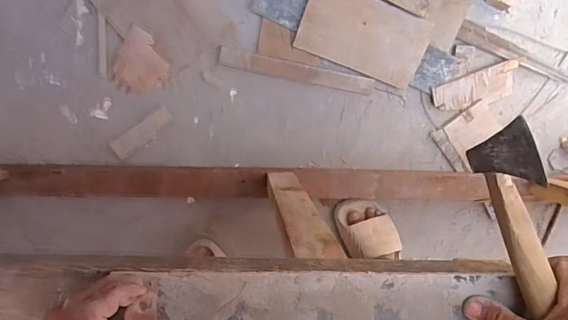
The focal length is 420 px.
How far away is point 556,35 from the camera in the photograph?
1.053 metres

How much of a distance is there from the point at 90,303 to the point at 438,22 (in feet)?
3.032

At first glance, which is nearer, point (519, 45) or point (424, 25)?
point (424, 25)

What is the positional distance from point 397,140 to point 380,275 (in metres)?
0.699

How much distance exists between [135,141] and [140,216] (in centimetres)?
17.5

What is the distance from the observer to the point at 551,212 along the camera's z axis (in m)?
1.081

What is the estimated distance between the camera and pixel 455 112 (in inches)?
40.33

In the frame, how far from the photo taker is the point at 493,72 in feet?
3.337

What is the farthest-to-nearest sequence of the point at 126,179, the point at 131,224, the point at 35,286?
the point at 131,224 > the point at 126,179 > the point at 35,286

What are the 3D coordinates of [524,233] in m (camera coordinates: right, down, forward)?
(0.214, 0.066, 0.377)

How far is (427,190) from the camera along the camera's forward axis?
976 mm

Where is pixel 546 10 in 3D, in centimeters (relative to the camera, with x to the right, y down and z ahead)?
(64.7, -36.9, 104.4)

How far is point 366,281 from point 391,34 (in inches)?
27.58

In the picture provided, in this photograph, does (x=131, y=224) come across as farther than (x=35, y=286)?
Yes

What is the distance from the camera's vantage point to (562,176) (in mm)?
1068

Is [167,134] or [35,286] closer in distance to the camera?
[35,286]

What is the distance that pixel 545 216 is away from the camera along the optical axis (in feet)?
3.581

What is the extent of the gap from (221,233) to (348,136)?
0.386 metres

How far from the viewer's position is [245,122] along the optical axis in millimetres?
986

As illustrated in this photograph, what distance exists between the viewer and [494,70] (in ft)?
3.335

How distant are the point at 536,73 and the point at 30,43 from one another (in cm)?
116.8

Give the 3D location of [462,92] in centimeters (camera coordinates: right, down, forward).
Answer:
(42.6, -16.2, 101.1)

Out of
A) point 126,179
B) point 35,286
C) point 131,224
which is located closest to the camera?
point 35,286
